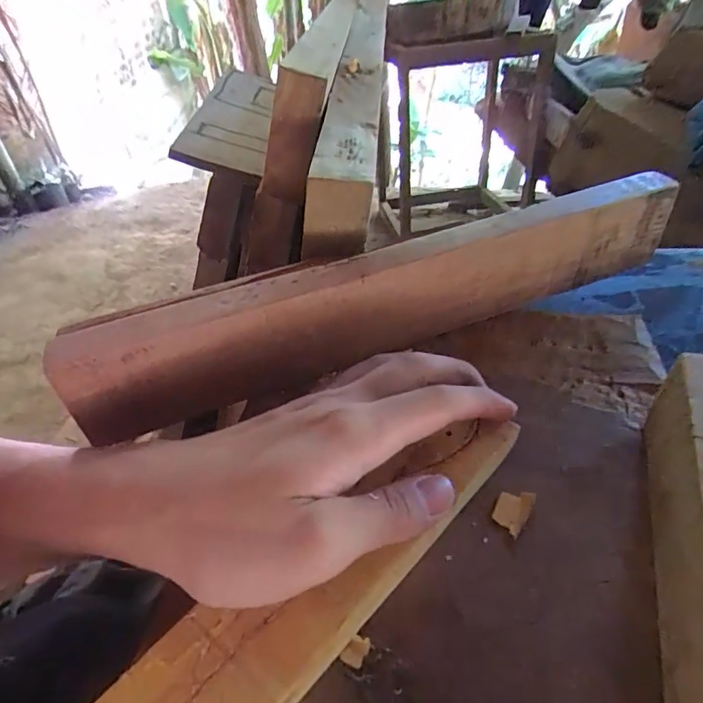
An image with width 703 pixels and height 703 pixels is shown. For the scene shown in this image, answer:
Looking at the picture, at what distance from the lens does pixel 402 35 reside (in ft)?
5.336

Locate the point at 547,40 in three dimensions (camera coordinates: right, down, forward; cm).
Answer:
(55.0, -87.5, 140.9)

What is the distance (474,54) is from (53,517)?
153.8 centimetres

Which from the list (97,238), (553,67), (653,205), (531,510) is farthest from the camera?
(97,238)

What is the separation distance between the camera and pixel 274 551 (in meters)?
0.158

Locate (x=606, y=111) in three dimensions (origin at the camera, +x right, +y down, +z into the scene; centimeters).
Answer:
(62.1, -58.5, 121.9)

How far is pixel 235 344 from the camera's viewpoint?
0.791 feet

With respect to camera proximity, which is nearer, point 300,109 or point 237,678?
point 237,678

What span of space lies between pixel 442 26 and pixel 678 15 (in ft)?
2.055

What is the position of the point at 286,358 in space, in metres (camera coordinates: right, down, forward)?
(-0.033, 0.003, 0.254)

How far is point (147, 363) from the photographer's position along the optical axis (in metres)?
0.232

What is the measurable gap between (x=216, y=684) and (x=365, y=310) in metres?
0.169

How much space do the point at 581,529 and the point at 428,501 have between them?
0.069m

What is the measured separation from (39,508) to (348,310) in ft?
0.514

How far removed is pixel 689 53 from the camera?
3.285 ft

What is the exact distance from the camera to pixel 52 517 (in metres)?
0.190

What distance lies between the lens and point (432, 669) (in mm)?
175

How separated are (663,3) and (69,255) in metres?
2.125

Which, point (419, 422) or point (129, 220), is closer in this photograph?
point (419, 422)

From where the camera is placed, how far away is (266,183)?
0.371 meters

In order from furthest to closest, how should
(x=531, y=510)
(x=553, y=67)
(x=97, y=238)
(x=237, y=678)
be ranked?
(x=97, y=238) > (x=553, y=67) > (x=531, y=510) > (x=237, y=678)

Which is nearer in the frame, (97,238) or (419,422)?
(419,422)

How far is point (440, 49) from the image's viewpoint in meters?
1.354
